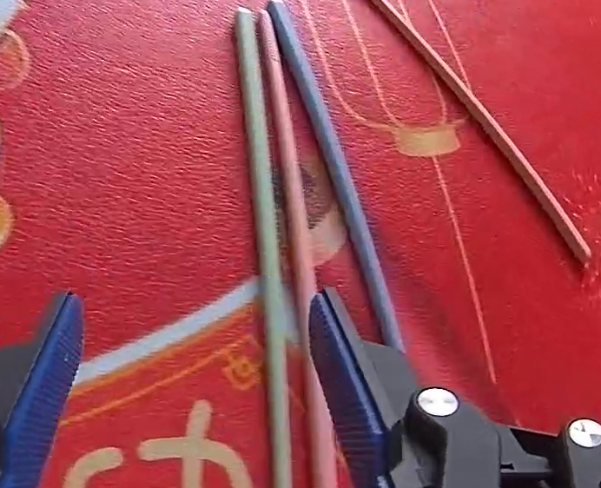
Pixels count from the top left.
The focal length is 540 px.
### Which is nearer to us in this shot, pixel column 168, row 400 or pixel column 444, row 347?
Pixel column 168, row 400.

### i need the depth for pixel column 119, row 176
Roughly 0.180m.

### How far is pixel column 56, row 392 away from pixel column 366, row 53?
Roughly 0.211m.

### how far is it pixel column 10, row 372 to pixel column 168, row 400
Roughly 0.095m.

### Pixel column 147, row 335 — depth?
Roughly 0.170m.

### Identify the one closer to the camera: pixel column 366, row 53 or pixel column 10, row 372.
Pixel column 10, row 372.

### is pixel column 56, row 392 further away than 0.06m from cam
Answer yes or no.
Yes.

